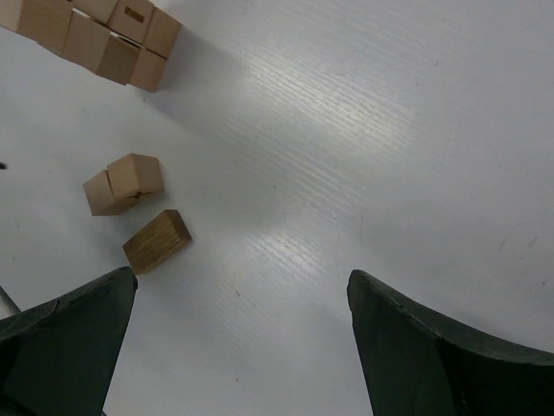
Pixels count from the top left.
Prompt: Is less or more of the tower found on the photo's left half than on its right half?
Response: more

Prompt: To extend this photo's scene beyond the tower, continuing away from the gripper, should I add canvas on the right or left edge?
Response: left

